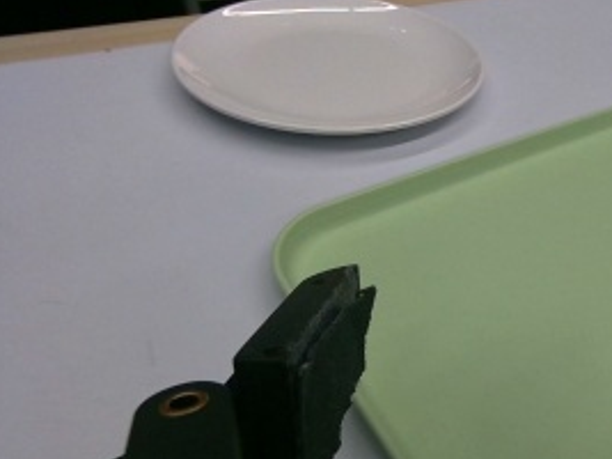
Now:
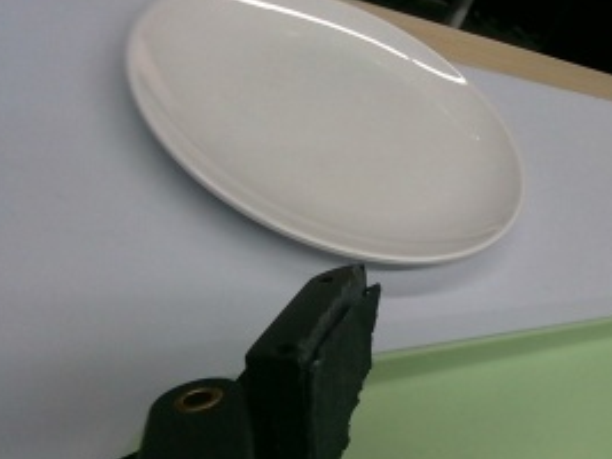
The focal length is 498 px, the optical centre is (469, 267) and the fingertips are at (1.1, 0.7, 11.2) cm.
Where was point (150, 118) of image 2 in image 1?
[196, 92]
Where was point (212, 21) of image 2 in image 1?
[225, 30]
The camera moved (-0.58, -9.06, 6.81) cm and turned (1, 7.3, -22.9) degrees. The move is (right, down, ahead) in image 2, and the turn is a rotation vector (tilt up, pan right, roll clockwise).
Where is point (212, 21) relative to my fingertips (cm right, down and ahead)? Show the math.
In image 1: (225, 30)
Lens distortion: small
With the camera's turn undone = (225, 30) rotated by (-1, -7.3, 22.9) degrees = (265, -66)
Parallax in y = -66 - 21 = -87 px
Pixels from centre = -66 - 267 = -333 px
Depth = (focal length × move down - pixels from centre × move ahead) / parallax = (498 × (-9.06) - (-333) × 6.81) / (-87) = (-4511.88 - (-2267.73)) / (-87) = -2244.15 / (-87) = 25.8 cm
Right of the camera ≈ -13.6 cm
Down from the camera ≈ -12.8 cm
From the fingertips = (right, down, depth) - fingertips = (-13.6, -12.8, 25.8) - (1.1, 0.7, 11.2) = (-14.7, -13.5, 14.6) cm
Between the fingers? no
